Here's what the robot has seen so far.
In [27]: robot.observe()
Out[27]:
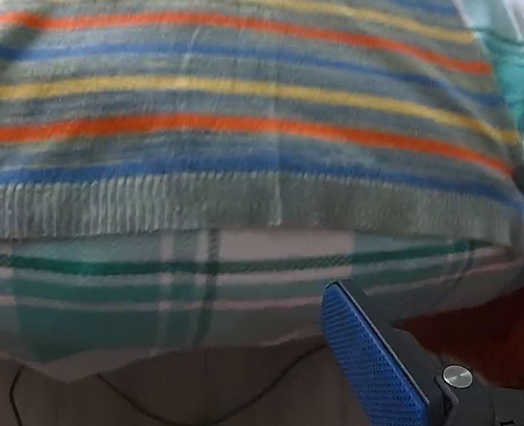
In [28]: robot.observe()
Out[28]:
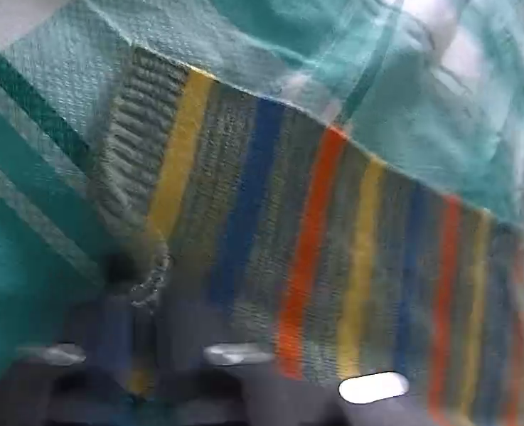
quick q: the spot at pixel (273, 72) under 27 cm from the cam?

Yes

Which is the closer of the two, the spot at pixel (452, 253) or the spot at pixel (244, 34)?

The spot at pixel (244, 34)

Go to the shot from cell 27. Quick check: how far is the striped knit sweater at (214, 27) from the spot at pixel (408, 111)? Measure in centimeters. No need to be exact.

13 cm

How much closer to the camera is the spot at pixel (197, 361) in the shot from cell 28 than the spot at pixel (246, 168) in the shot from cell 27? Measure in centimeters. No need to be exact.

13 cm

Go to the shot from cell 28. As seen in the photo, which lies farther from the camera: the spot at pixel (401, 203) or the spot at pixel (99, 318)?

The spot at pixel (401, 203)

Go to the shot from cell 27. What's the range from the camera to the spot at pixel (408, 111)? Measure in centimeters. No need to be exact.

26 cm

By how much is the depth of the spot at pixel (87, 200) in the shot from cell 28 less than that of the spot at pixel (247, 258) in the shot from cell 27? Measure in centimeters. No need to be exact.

10 cm

